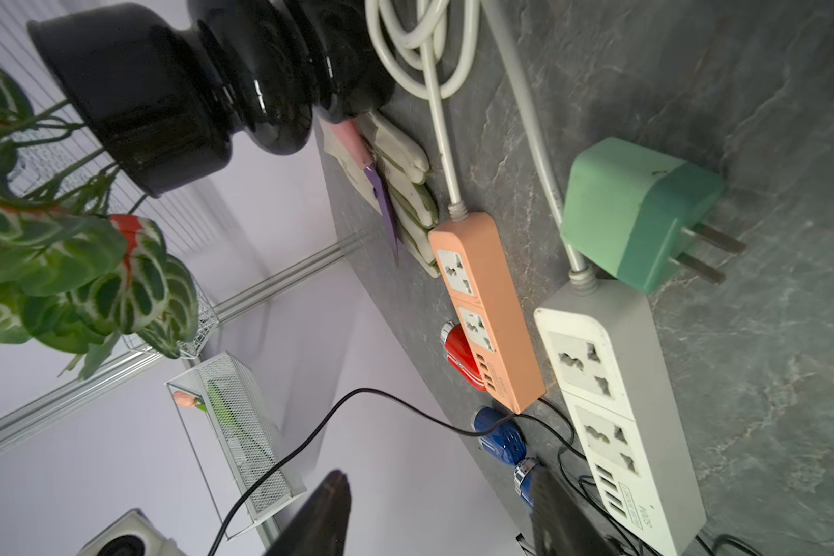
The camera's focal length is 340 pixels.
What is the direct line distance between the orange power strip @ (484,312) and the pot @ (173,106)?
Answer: approx 22 centimetres
